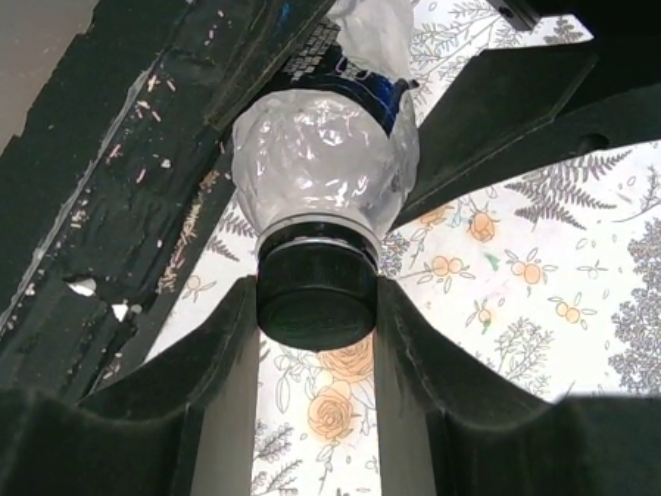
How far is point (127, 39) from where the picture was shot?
1.249ft

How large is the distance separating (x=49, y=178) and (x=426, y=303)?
9.87 inches

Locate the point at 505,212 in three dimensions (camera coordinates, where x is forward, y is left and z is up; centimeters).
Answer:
(38.3, -11.6, 2.4)

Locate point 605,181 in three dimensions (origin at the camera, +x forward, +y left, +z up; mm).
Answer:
(393, -188, 45)

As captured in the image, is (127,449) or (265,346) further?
(265,346)

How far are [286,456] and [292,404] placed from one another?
0.030 metres

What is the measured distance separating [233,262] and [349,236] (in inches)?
9.15

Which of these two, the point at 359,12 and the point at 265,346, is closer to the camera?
the point at 265,346

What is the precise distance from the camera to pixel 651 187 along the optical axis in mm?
395

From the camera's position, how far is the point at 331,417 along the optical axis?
0.352m

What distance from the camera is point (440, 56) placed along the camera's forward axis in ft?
1.306

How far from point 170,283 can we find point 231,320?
265mm

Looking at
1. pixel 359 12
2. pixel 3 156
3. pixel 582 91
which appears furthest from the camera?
pixel 3 156

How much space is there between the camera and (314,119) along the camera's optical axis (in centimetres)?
14.5

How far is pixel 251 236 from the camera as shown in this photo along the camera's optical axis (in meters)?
0.366

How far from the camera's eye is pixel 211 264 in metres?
0.361

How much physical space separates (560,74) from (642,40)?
0.070 ft

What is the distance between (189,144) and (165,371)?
1.019ft

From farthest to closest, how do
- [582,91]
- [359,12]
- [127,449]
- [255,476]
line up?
[359,12]
[582,91]
[255,476]
[127,449]

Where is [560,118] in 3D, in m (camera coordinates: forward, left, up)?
(0.144, -0.058, 0.033)

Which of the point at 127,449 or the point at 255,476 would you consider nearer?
the point at 127,449

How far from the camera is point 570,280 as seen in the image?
14.93 inches

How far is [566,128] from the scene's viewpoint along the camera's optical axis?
14.6 cm
